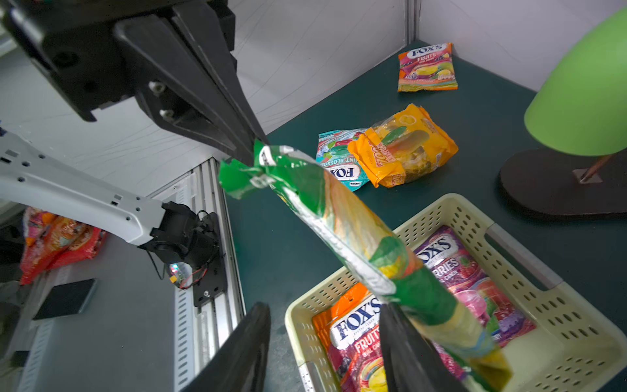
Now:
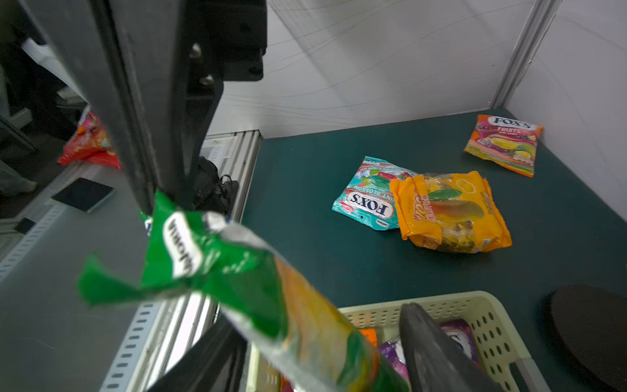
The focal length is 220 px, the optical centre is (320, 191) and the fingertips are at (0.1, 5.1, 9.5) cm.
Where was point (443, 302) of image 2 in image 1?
[422, 217]
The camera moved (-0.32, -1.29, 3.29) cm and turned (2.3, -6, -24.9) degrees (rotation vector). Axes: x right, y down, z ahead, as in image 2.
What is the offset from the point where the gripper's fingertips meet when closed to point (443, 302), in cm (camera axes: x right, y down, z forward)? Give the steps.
Match in image 1: (422, 217)
Lens distortion: small, but non-square pixels can throw off triangulation
Depth ≈ 27.5 cm
Right of the camera ≈ 15.4 cm
Down from the camera ≈ 13.0 cm
From the fingertips = (right, down, depth) − fingertips = (15.4, 13.0, 27.5) − (0.1, 5.1, 9.5) = (15.3, 7.9, 18.0) cm
If I closed now, would that point be between the fingertips? no
